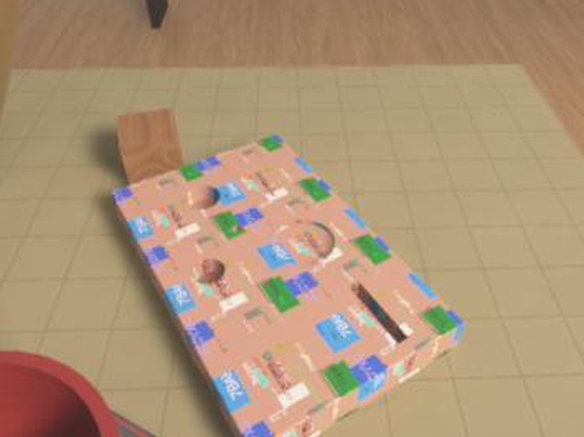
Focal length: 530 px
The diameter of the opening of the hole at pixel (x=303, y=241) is 3.1 centimeters.
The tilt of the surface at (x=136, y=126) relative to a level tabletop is 0°.
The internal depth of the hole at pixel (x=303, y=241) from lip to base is 0.3 centimeters.
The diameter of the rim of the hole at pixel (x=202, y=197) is 1.9 centimeters.
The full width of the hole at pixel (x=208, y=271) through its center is 1.5 centimeters.
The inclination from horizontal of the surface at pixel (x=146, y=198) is 0°.
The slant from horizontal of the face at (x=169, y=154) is 90°.
